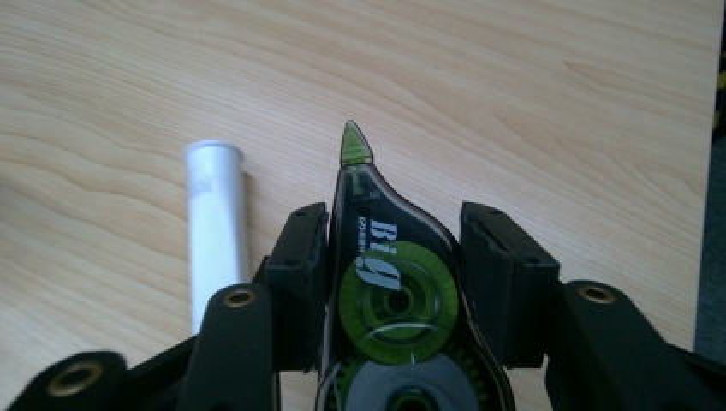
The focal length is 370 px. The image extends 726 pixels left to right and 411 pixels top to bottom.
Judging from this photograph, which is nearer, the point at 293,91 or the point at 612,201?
the point at 612,201

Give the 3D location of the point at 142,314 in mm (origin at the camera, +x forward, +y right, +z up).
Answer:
(158, -94, -47)

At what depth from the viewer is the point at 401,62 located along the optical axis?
0.22 m

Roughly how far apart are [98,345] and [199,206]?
0.232 ft

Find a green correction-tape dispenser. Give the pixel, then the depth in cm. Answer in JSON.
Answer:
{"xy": [389, 283], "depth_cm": 8.5}

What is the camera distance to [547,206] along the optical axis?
0.582 ft

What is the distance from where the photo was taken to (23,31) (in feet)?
0.76

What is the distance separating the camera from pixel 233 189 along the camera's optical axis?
0.16 metres

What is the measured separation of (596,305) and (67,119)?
0.25 metres

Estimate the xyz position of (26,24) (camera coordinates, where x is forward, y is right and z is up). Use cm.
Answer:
(23.3, -21.1, 11.3)

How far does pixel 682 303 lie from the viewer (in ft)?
0.52

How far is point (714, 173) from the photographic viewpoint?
0.77m

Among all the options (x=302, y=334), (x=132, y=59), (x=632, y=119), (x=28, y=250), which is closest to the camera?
(x=302, y=334)

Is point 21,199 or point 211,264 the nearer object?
point 211,264

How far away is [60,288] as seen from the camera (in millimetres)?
163

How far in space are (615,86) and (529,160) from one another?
0.247 feet

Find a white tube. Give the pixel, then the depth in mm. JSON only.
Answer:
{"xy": [214, 226], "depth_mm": 151}

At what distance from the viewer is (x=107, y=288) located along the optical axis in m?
0.16

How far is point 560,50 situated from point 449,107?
0.08m
